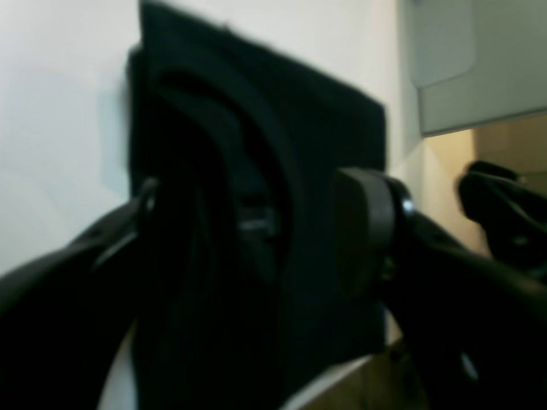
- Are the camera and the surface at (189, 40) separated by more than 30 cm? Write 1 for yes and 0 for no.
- 0
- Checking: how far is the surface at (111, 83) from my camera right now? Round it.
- approximately 15 cm
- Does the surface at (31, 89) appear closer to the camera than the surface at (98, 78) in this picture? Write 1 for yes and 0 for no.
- 1
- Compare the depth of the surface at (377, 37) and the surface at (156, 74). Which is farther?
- the surface at (377, 37)
